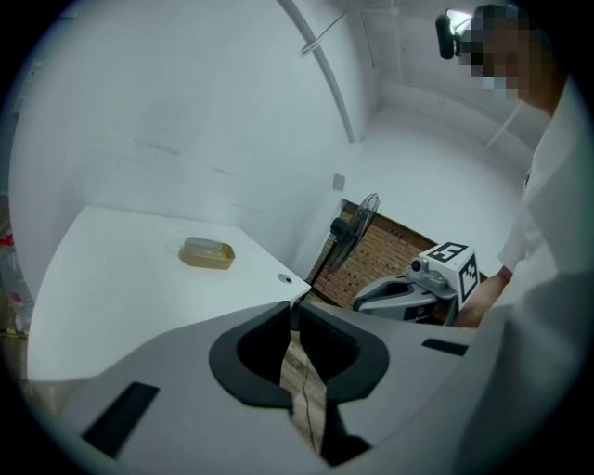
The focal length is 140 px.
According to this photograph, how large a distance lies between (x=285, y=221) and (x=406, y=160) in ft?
5.66

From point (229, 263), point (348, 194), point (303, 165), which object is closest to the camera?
point (229, 263)

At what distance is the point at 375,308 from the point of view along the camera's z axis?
0.10 metres

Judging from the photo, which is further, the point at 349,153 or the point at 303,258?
the point at 303,258

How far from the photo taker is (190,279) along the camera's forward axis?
1.033 feet

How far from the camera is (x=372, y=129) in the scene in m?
1.58

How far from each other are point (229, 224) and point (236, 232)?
3.97 inches

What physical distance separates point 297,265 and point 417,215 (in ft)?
5.75

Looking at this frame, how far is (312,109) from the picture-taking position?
0.86 metres

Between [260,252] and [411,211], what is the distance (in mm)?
1765

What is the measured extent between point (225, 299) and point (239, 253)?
0.28m

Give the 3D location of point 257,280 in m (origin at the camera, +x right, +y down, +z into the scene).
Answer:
(-0.142, 0.157, 0.473)

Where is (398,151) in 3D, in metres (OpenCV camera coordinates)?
(1.321, -1.113, 1.437)

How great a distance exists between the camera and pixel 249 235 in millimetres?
1014

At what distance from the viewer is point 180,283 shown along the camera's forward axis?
0.934 feet

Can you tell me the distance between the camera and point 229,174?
2.230 feet

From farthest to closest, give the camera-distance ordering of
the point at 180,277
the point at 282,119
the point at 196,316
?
the point at 282,119 > the point at 180,277 > the point at 196,316

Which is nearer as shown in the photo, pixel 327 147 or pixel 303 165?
pixel 303 165

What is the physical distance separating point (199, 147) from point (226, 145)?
141 millimetres

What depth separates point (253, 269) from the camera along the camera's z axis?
1.727 ft

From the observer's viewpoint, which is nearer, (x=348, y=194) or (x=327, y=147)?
(x=327, y=147)

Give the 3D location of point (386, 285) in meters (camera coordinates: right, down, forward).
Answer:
(0.096, 0.053, 0.133)

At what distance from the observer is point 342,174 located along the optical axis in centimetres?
175.0
